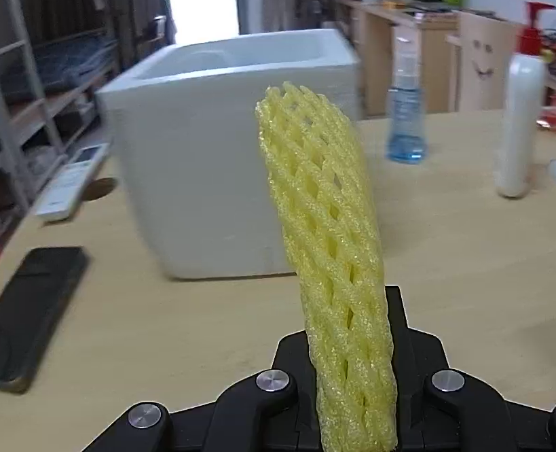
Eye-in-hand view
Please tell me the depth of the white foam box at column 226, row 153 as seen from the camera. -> 27.2 centimeters
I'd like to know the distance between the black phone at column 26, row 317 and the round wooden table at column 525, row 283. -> 40.2 centimeters
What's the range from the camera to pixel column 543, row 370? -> 21.6 centimeters
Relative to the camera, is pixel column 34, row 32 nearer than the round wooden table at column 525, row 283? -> no
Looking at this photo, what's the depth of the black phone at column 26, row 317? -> 29.8 centimeters
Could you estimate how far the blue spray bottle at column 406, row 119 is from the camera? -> 44.0 centimeters
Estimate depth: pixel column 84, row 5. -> 305.9 centimeters
